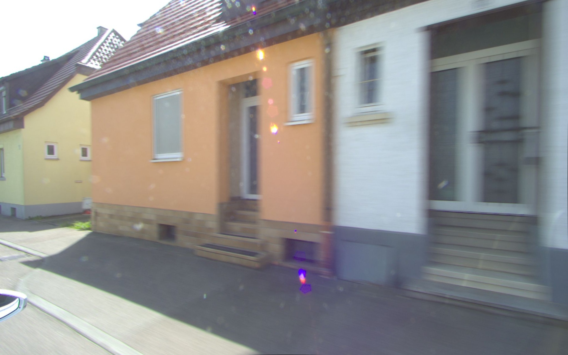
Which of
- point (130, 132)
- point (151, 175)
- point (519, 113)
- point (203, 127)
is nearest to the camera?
point (519, 113)

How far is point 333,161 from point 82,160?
13.2 m

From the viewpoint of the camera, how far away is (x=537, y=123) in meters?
3.62

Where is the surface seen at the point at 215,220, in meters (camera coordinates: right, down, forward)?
(-1.30, 0.69, 5.52)

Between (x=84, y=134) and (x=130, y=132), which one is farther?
(x=84, y=134)

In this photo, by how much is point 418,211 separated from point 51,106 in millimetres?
14544

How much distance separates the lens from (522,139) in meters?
3.64

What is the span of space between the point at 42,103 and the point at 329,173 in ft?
42.7

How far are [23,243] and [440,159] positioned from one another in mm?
9156

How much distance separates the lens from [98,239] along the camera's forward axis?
6.95 m

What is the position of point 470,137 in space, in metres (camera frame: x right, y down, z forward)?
(2.55, -0.60, 3.99)

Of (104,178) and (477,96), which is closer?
(477,96)

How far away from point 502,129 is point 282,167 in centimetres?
305

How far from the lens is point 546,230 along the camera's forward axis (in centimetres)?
299

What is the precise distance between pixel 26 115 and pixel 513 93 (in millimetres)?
15125

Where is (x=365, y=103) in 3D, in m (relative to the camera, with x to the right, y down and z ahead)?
(1.16, -1.08, 4.13)

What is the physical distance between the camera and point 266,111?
191 inches

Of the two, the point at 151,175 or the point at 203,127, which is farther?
the point at 151,175

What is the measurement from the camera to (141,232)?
692 centimetres

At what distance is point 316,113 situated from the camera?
4361 millimetres

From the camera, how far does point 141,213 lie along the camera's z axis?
691cm

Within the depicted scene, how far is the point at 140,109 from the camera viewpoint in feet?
22.6

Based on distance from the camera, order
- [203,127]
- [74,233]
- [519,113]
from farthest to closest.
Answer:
[74,233] → [203,127] → [519,113]
